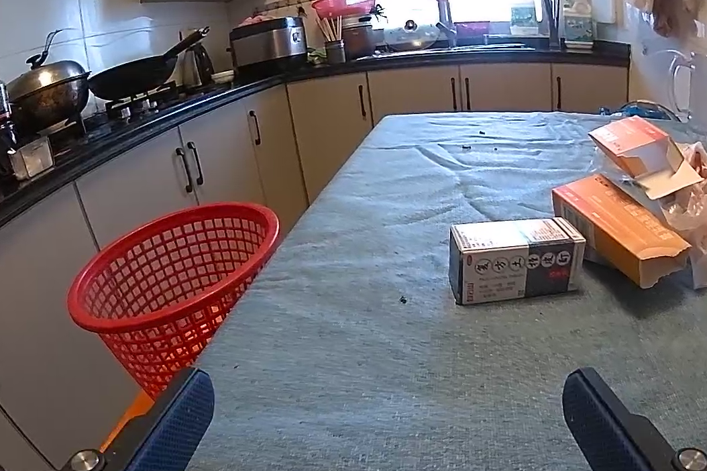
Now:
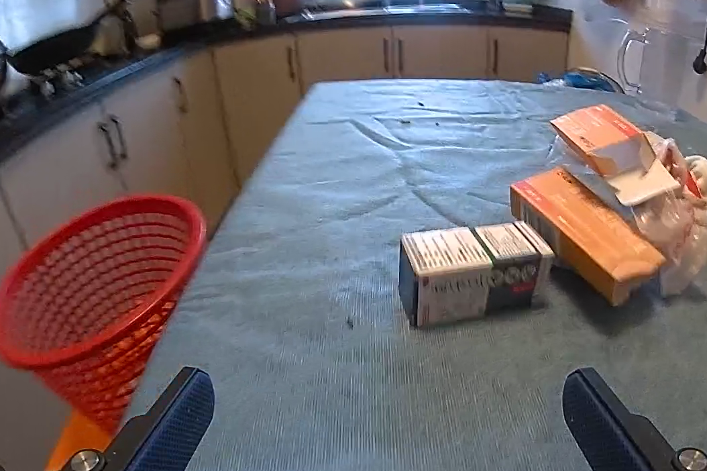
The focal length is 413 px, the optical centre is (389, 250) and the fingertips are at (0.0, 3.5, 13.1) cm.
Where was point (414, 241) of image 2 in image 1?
[462, 229]
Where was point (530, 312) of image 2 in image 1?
[566, 297]
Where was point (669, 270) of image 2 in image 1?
[698, 260]
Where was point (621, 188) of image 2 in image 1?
[650, 186]
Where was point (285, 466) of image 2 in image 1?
[334, 407]
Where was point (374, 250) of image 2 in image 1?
[430, 247]
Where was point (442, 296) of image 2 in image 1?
[484, 275]
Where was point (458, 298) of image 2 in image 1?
[499, 278]
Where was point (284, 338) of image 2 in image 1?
[343, 311]
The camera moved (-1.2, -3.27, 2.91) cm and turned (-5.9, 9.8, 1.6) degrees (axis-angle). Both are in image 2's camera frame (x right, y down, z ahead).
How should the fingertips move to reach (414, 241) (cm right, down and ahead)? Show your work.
Match in image 1: (462, 229)
Lens distortion: small
Without the rotation = (462, 229) rotated by (5.9, -9.8, -1.6) degrees = (390, 185)
Disparity in y = 185 - 241 = -56 px
Pixels from centre = 185 - 250 = -65 px
Depth = (focal length * move down - pixels from centre * move ahead) / disparity = (413 * (-3.27) - (-65) * 2.91) / (-56) = (-1350.51 - (-189.15)) / (-56) = -1161.36 / (-56) = 20.7 cm
Right of the camera = (x - centre x) * depth / focal length = (414 - 389) * 20.7 / 413 = 1.3 cm
Down from the camera = (y - centre y) * depth / focal length = (241 - 250) * 20.7 / 413 = -0.5 cm
Offset = (right, down, depth) - fingertips = (1.3, -0.5, 20.7) - (0.0, 3.5, 13.1) = (1.3, -4.0, 7.6) cm
Between the fingers? no
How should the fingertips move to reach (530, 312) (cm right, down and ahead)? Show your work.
Match in image 1: (566, 297)
Lens distortion: small
Without the rotation = (566, 297) rotated by (5.9, -9.8, -1.6) degrees = (487, 249)
Disparity in y = 249 - 312 = -63 px
Pixels from centre = 249 - 250 = -1 px
Depth = (focal length * move down - pixels from centre * move ahead) / disparity = (413 * (-3.27) - (-1) * 2.91) / (-63) = (-1350.51 - (-2.91)) / (-63) = -1347.6 / (-63) = 21.4 cm
Right of the camera: about 7.7 cm
Down from the camera: about 3.4 cm
Offset = (right, down, depth) - fingertips = (7.7, 3.4, 21.4) - (0.0, 3.5, 13.1) = (7.7, -0.1, 8.3) cm
Between the fingers? no
